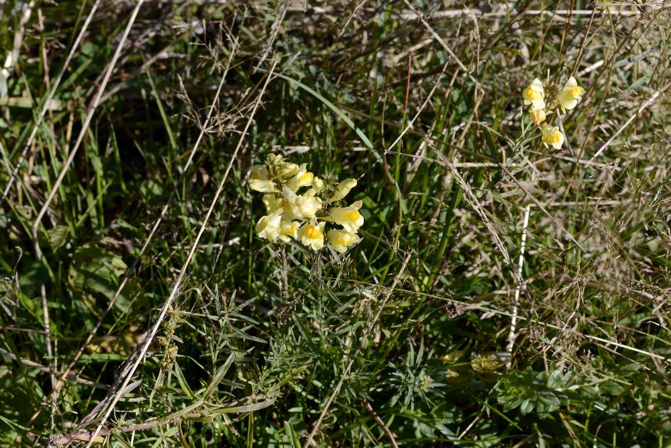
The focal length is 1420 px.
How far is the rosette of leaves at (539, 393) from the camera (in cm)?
75.7
